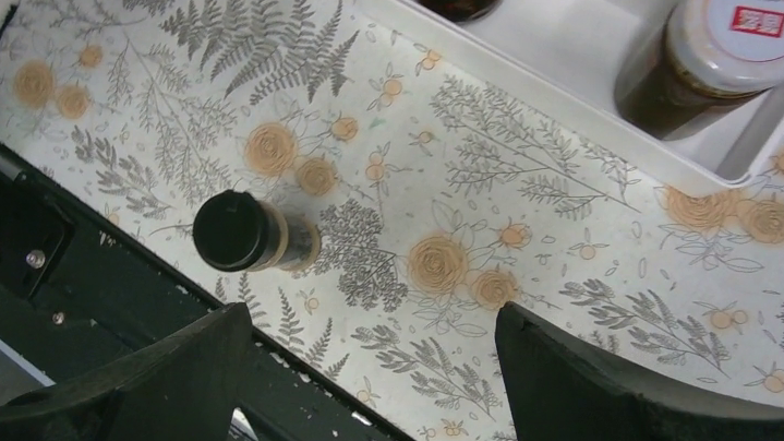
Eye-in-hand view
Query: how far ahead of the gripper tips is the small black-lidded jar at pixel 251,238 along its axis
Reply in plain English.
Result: 7.3 cm from the fingertips.
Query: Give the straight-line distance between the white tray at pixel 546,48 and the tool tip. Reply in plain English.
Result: The fingertips are 25.3 cm from the white tray.
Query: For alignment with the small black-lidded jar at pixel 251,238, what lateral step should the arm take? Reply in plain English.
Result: From here, 5.9 cm to the left.
